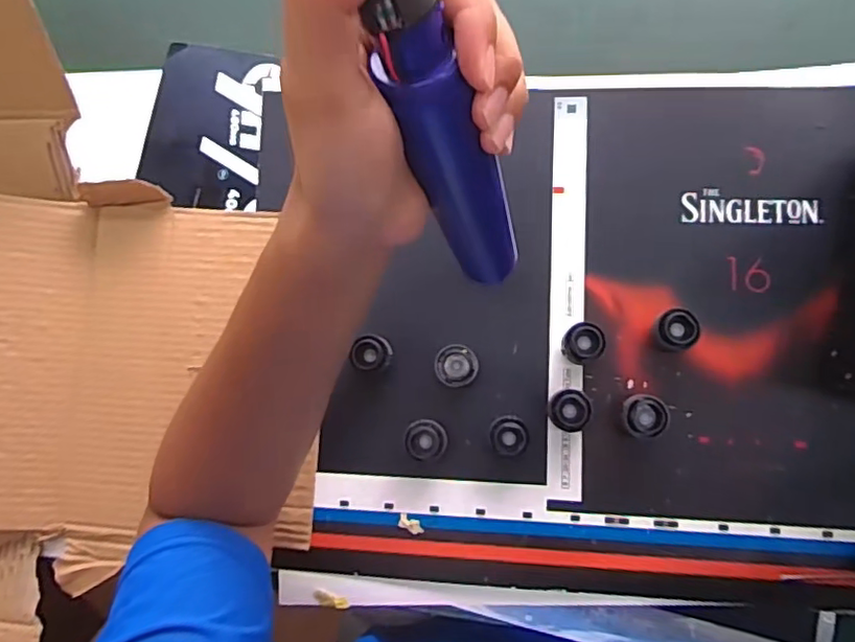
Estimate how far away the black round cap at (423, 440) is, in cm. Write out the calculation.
Edges: (404, 440), (448, 440)
Actual size ~ 3.1 cm
Size in pixels = 448 - 404 = 44 px
Focal length ~ 610 px
Depth = focal length * actual size / size in pixels = 610 * 3.1 / 44 = 43.0 cm
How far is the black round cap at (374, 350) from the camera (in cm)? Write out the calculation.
Edges: (350, 352), (392, 352)
Actual size ~ 3.1 cm
Size in pixels = 392 - 350 = 42 px
Depth = focal length * actual size / size in pixels = 610 * 3.1 / 42 = 45.0 cm
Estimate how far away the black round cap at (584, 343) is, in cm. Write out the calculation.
Edges: (562, 343), (605, 343)
Actual size ~ 3.1 cm
Size in pixels = 605 - 562 = 43 px
Depth = focal length * actual size / size in pixels = 610 * 3.1 / 43 = 44.0 cm
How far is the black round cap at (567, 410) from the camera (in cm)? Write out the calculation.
Edges: (570, 389), (570, 432)
Actual size ~ 3.0 cm
Size in pixels = 432 - 389 = 43 px
Depth = focal length * actual size / size in pixels = 610 * 3.0 / 43 = 42.6 cm
